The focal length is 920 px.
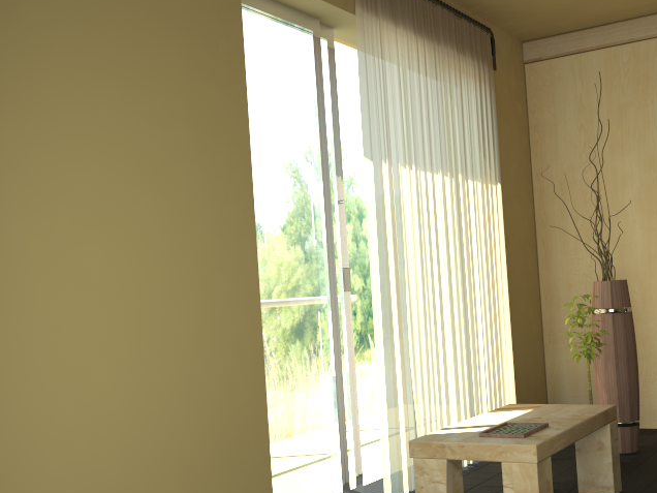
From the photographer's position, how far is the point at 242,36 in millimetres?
3610

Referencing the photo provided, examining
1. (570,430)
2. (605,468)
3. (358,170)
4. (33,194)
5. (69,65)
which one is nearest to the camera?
(33,194)

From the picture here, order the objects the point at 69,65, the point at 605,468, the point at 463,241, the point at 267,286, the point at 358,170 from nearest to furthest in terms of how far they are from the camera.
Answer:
the point at 69,65, the point at 267,286, the point at 605,468, the point at 463,241, the point at 358,170

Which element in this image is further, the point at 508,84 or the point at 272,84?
the point at 508,84

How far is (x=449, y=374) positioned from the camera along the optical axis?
4875 mm

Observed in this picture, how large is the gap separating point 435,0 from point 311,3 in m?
1.19

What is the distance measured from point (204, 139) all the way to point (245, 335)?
0.75 metres

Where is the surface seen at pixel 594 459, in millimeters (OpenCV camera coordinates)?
(1210, 969, 4174)

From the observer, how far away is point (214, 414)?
10.7 ft

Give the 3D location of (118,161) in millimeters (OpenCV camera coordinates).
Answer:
(-681, -274, 2957)

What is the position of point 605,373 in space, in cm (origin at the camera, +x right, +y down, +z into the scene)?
(156, 72, 520)

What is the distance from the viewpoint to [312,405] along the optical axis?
412 cm

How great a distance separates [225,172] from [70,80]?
78 cm

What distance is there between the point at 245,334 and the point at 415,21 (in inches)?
88.1

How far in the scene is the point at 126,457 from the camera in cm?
287

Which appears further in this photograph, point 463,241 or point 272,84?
point 463,241

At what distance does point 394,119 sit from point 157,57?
5.54 feet

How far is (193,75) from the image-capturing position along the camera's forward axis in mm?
3328

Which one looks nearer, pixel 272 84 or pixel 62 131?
pixel 62 131

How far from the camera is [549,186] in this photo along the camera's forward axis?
634cm

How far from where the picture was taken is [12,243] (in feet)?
8.42

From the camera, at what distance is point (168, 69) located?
321cm

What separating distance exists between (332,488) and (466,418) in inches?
44.5
